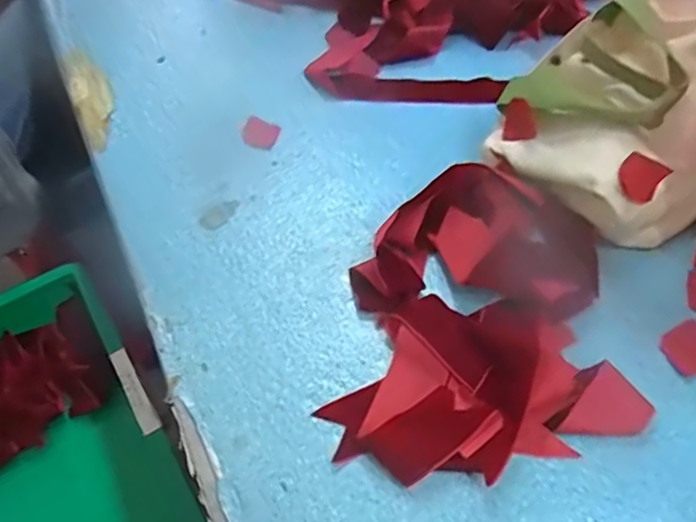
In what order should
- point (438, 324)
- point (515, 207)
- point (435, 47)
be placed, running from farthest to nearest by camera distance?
point (435, 47), point (515, 207), point (438, 324)

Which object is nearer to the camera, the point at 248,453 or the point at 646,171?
the point at 248,453

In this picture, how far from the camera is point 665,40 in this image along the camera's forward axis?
0.462 metres

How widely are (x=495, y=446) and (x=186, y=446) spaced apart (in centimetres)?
18.9

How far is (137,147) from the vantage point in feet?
1.818

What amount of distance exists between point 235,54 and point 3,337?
1.335 feet

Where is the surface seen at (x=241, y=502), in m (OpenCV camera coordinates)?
(-0.063, 0.142, 0.351)

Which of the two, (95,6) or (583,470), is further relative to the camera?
(95,6)

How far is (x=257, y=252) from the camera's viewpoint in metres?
0.469

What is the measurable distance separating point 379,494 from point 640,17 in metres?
0.428

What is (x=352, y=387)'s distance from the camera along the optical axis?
39.5 cm

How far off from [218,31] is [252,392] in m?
0.460

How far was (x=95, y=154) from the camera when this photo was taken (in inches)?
21.08

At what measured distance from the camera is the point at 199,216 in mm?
492

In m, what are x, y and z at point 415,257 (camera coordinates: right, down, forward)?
(0.052, -0.003, 0.452)

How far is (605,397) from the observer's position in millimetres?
369

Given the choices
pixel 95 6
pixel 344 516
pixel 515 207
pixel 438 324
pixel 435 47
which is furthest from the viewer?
pixel 95 6

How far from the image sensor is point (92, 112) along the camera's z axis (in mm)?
581

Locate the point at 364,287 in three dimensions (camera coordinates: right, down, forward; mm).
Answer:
(12, 20, 441)

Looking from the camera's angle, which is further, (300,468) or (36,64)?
(36,64)

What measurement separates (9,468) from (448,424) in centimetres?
49.5

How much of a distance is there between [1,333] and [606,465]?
628 millimetres

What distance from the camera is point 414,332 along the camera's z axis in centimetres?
39.7
